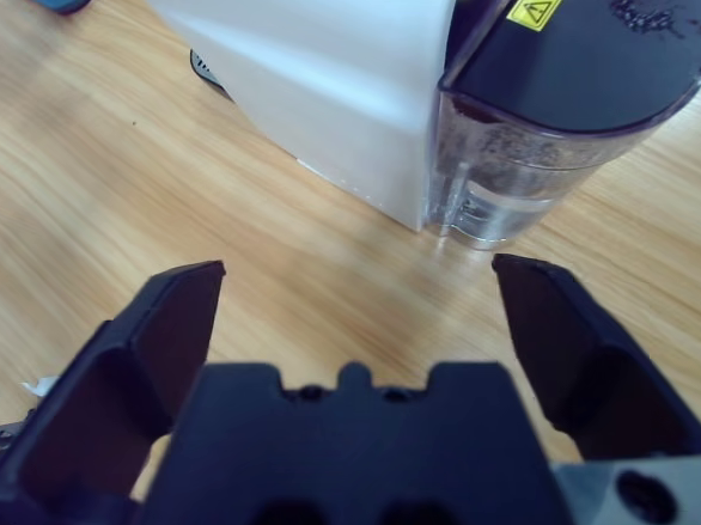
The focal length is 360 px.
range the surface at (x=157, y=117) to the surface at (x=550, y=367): 39 cm.
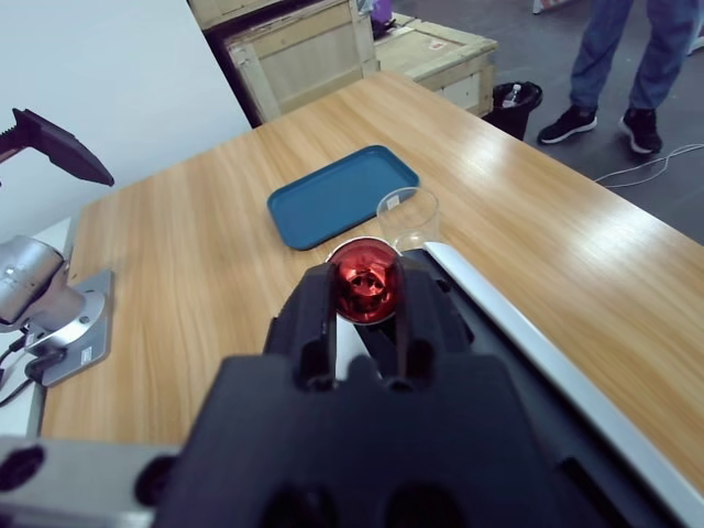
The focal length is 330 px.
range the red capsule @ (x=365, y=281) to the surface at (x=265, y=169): 62 cm.
